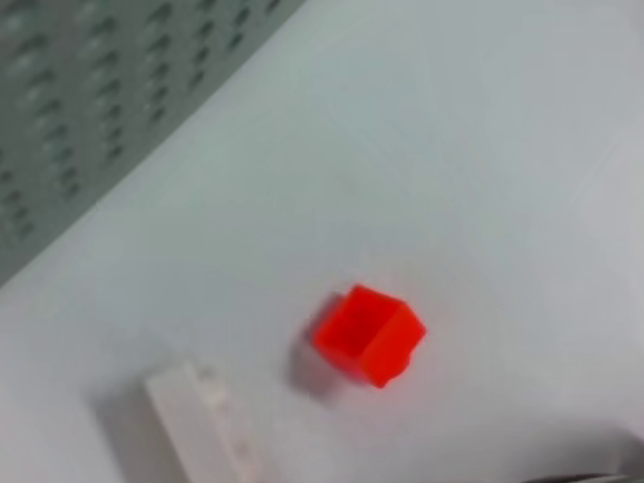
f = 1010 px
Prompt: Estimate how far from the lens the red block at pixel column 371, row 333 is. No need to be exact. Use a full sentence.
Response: The distance from the camera to the red block at pixel column 371, row 333 is 8 inches.

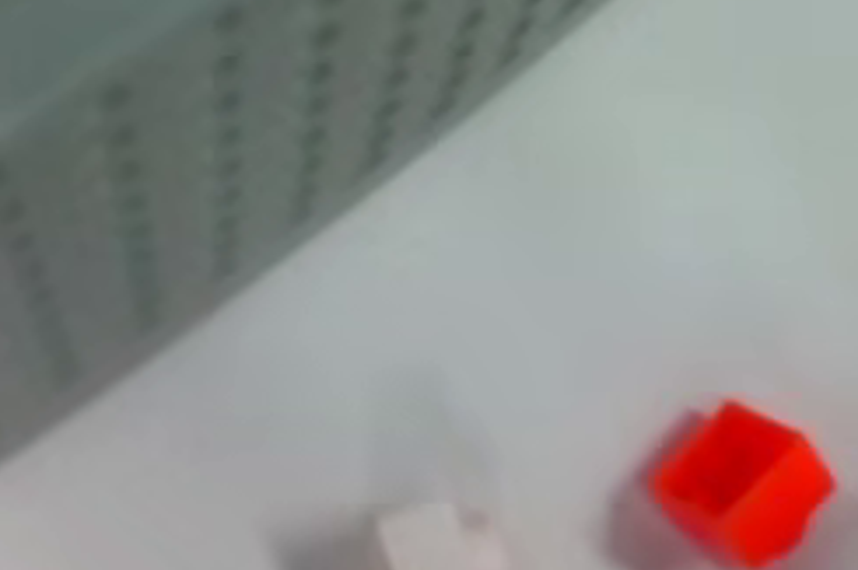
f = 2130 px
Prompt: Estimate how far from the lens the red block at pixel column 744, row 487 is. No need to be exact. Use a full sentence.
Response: The distance from the camera to the red block at pixel column 744, row 487 is 10 inches.

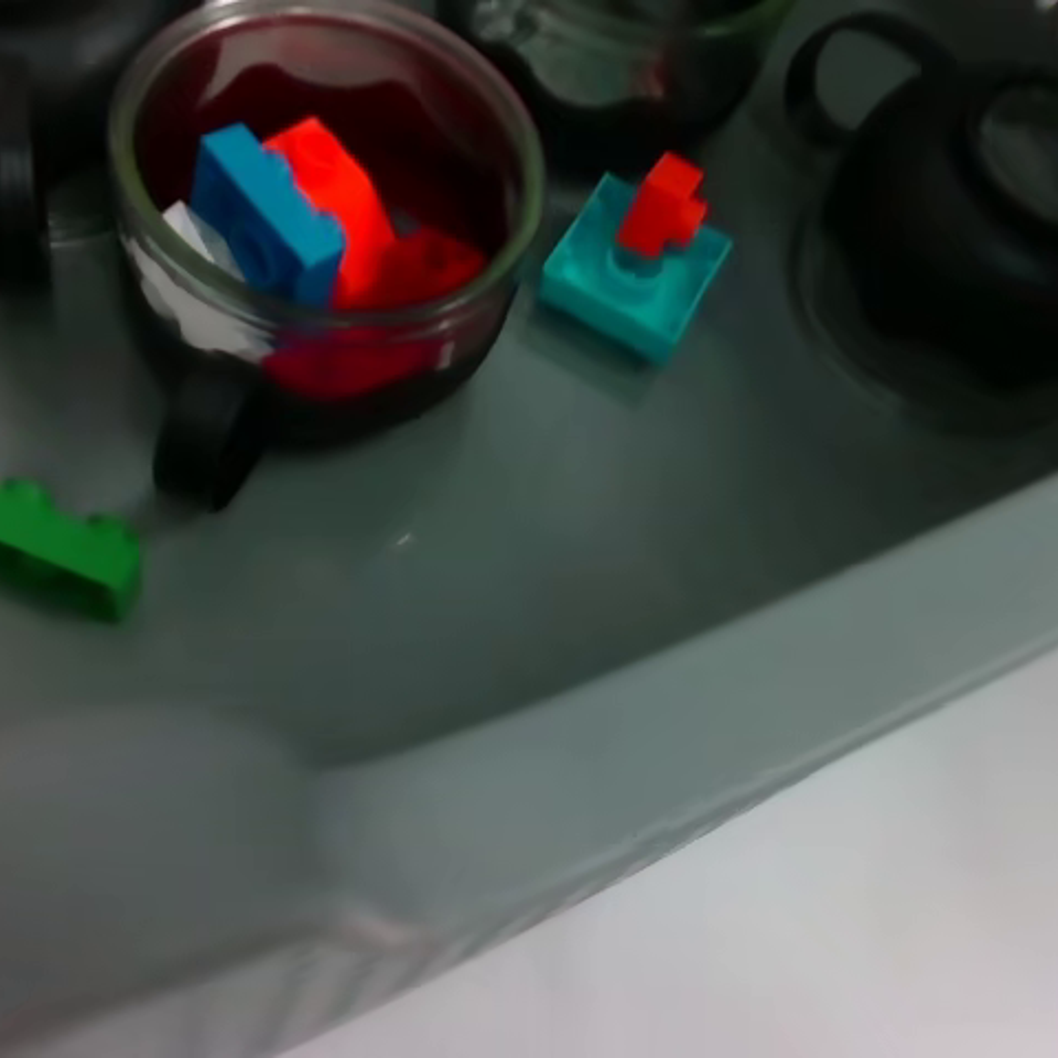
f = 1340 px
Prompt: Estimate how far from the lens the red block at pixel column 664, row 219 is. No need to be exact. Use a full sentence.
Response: The distance from the camera to the red block at pixel column 664, row 219 is 11 inches.

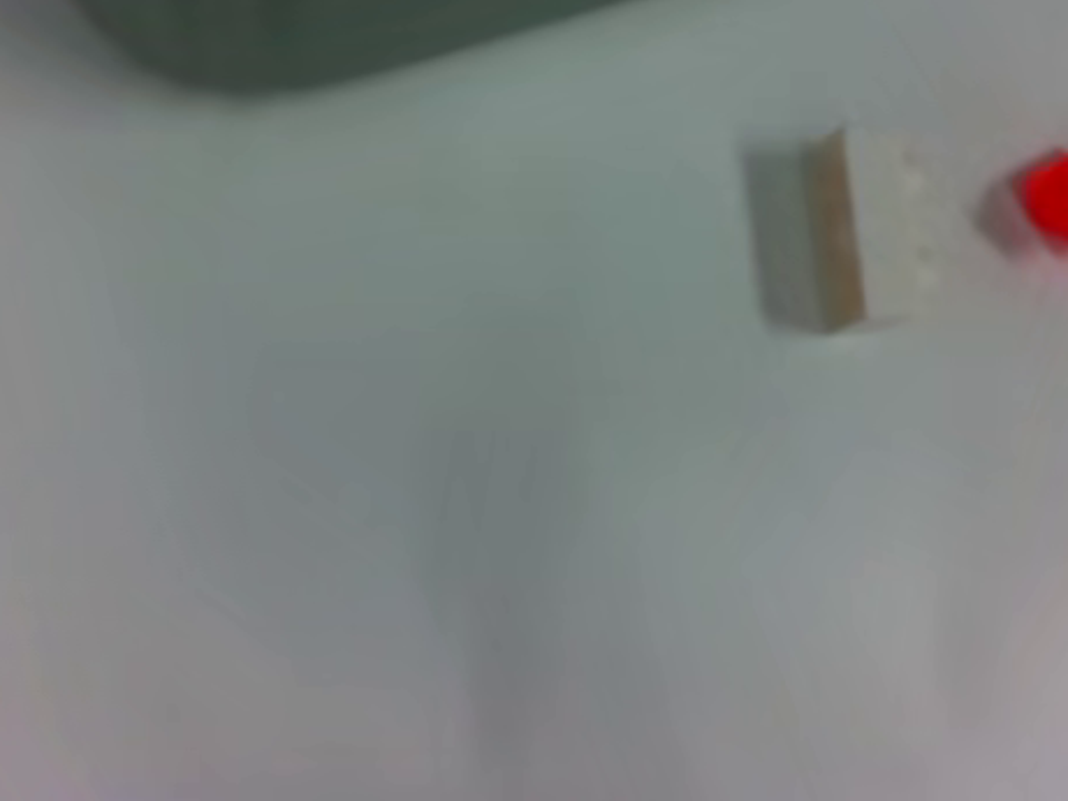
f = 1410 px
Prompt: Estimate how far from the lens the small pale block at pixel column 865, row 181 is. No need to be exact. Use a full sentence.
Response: The distance from the camera to the small pale block at pixel column 865, row 181 is 9 inches.

